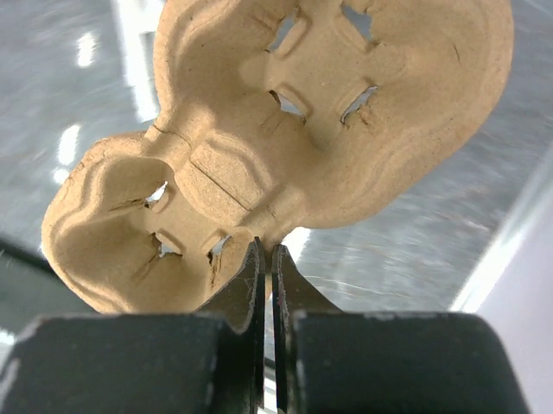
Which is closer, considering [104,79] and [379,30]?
[379,30]

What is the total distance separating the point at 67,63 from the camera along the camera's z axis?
34.4cm

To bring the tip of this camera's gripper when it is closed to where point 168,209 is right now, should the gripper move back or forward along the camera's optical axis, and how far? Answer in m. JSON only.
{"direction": "forward", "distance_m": 0.025}

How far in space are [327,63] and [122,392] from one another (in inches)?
5.39

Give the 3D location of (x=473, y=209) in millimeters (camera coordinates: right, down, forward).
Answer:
(185, 1, 312)

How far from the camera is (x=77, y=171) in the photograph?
0.480 feet

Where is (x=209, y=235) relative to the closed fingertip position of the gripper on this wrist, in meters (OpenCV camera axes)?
(-0.031, -0.006, 0.022)

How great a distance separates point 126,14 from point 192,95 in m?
0.261

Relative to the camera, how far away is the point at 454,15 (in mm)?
101

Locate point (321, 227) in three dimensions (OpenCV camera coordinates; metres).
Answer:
(0.019, 0.008, 0.138)

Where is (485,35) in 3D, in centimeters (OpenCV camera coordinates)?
(6.3, -5.1, 10.0)

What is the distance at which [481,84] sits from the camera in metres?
0.104

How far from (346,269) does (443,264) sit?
0.307 feet

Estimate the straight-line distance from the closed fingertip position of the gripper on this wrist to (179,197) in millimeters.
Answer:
56

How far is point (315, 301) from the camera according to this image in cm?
8.7

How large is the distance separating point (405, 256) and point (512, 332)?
0.106 metres

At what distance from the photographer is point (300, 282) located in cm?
10.1

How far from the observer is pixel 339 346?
1.27 inches

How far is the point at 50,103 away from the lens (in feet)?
1.175

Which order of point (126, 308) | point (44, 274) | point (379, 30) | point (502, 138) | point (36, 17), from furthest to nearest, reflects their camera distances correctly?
point (44, 274) → point (36, 17) → point (502, 138) → point (126, 308) → point (379, 30)

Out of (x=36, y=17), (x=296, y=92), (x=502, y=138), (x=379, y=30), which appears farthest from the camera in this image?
(x=36, y=17)

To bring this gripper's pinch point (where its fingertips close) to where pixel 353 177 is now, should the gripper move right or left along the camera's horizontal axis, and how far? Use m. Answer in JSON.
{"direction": "right", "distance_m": 0.032}

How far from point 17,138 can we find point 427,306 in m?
0.481

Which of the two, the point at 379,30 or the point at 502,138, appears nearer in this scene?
the point at 379,30

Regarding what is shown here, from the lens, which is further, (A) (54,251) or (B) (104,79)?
(B) (104,79)

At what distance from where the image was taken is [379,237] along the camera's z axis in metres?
0.333

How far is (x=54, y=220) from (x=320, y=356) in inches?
6.55
